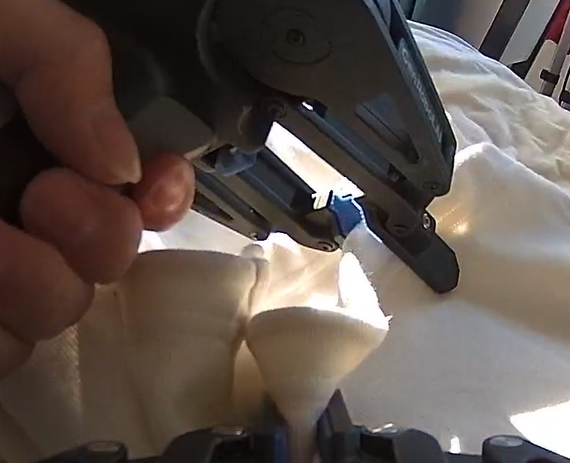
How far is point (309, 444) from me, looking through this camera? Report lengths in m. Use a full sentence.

In this image, the depth of point (309, 444) is roughly 0.107 m.

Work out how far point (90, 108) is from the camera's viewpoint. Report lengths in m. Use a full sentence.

The image puts point (90, 108) at a depth of 0.106 m.

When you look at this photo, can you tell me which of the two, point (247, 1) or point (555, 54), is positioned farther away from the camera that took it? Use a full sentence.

Between point (247, 1) and point (555, 54), the greater distance from the camera belongs to point (555, 54).

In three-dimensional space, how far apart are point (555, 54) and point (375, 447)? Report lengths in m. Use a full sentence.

distance from point (555, 54) to point (375, 447) is roughly 1.519 m

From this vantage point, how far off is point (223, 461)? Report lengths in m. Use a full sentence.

From the viewpoint of this photo, point (223, 461) is 0.091 m away.

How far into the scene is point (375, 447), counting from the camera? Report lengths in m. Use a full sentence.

The distance between the camera and point (375, 447) comes out to 0.094 m.

